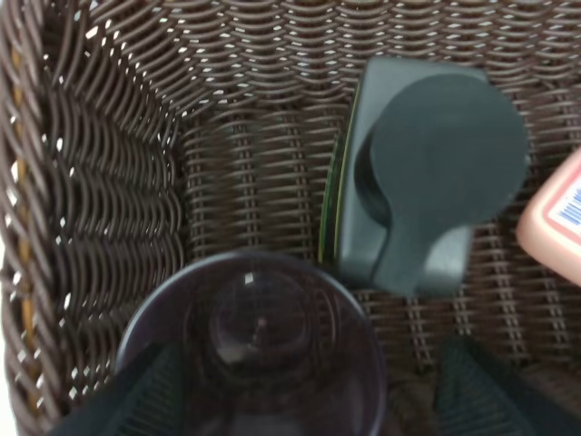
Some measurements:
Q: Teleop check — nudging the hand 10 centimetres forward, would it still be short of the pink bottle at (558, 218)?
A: no
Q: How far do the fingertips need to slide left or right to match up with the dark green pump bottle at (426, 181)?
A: right by 22 millimetres
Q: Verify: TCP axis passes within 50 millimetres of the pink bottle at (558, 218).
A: no
